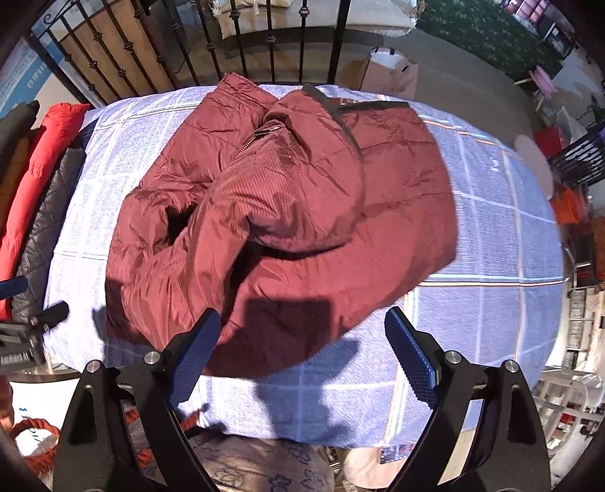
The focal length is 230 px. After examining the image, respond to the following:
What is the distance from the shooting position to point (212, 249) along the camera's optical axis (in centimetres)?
17.5

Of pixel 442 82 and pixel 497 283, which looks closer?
pixel 497 283

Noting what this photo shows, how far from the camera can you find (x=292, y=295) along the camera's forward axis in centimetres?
24.8

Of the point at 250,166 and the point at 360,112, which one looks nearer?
the point at 250,166

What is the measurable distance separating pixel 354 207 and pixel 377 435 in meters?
0.345

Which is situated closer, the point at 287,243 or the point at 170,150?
the point at 287,243

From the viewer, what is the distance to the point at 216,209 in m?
0.174

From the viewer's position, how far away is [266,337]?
23.4 cm

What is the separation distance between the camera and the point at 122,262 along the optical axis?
0.793ft

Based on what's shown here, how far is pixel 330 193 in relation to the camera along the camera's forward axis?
21.7 centimetres

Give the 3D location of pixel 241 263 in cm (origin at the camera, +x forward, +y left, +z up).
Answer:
(25.4, 6.9, -2.0)

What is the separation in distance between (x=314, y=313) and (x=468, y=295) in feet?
0.869

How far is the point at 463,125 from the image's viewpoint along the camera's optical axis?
363 millimetres

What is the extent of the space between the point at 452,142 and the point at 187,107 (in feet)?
1.752

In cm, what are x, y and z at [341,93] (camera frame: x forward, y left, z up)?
(38.3, -7.6, 30.2)

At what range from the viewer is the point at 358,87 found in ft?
2.813

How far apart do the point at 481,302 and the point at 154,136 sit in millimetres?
681

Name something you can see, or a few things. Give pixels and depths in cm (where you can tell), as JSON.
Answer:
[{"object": "maroon puffer jacket", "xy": [287, 220], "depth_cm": 19.8}, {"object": "paper bag", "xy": [390, 72], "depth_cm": 74.0}, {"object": "lilac checked cloth", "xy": [492, 303], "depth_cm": 30.1}, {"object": "black iron railing", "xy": [272, 40]}]
